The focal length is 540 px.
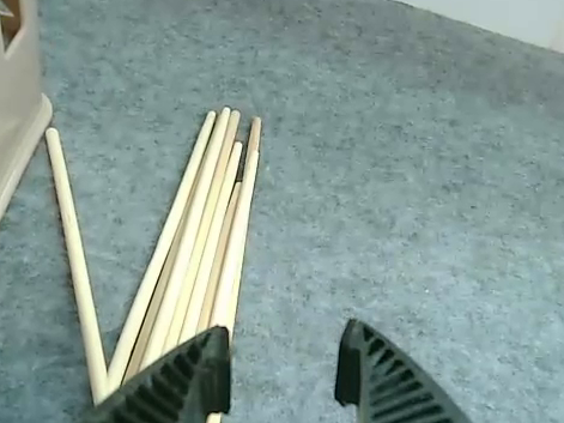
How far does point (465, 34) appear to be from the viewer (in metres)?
0.37

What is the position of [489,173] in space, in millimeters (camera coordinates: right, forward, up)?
(112, 297, 21)

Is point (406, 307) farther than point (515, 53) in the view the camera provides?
No

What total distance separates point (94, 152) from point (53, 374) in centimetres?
9.2

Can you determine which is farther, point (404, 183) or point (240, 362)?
point (404, 183)

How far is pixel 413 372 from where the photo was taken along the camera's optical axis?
10.2cm

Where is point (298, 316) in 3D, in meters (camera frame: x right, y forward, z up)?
(0.007, 0.209, -0.041)

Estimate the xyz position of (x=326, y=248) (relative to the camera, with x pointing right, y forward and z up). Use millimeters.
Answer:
(19, 233, -16)

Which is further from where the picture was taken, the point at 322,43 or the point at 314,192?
the point at 322,43

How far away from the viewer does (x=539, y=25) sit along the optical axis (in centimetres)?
43.3

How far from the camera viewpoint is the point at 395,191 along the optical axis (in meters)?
0.27

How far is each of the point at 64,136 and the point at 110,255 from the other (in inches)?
2.33

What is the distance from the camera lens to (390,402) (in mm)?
95

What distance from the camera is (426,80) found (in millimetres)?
324

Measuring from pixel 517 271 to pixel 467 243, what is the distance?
2.8 centimetres

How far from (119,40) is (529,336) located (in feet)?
0.77

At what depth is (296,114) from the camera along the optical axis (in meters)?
0.28

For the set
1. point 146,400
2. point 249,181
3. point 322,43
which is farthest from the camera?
point 322,43

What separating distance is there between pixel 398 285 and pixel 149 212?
11.0 centimetres

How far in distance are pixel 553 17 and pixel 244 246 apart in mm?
349

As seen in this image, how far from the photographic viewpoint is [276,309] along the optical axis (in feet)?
0.68

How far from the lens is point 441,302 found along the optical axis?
0.24 m

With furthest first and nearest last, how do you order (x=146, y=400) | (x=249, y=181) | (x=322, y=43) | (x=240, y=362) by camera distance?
(x=322, y=43) > (x=249, y=181) > (x=240, y=362) > (x=146, y=400)
